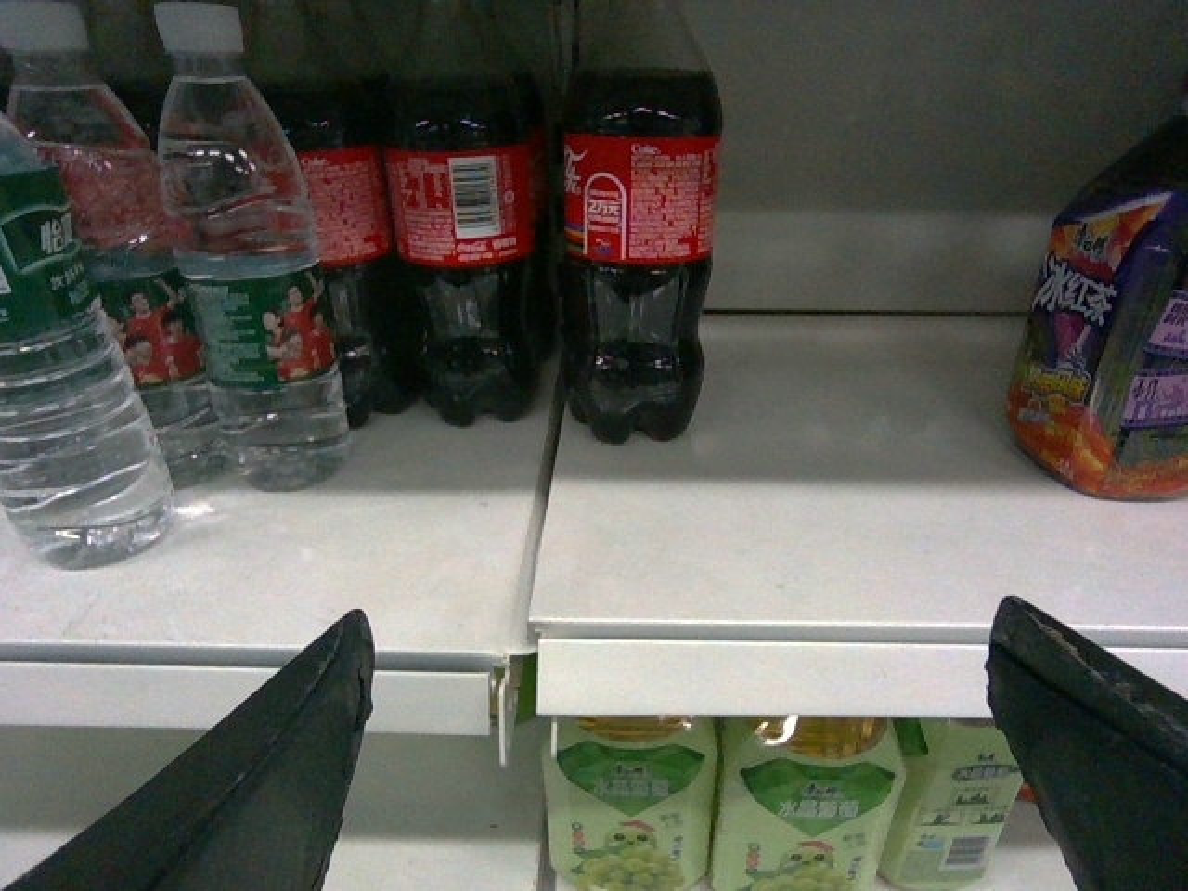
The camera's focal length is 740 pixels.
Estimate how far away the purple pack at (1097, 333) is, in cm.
35.3
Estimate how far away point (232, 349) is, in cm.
34.5
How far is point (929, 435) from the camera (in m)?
0.428
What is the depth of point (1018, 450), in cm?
41.0
